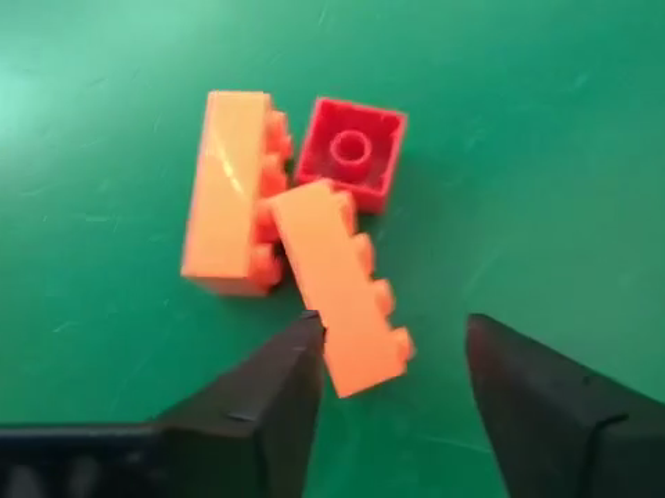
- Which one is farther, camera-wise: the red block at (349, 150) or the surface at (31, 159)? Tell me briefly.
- The surface at (31, 159).
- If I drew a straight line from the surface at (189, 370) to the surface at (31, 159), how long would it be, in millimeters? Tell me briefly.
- 115 millimeters or so.
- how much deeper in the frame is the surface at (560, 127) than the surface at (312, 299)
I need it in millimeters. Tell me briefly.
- by 37 millimeters
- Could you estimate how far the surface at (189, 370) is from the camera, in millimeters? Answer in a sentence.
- The depth is 166 millimeters.
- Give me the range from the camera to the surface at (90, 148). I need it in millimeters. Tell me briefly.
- About 195 millimeters from the camera.
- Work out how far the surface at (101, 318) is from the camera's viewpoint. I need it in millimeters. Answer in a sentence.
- The camera is 174 millimeters from the surface at (101, 318).
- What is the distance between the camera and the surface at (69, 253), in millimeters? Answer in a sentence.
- The depth is 182 millimeters.
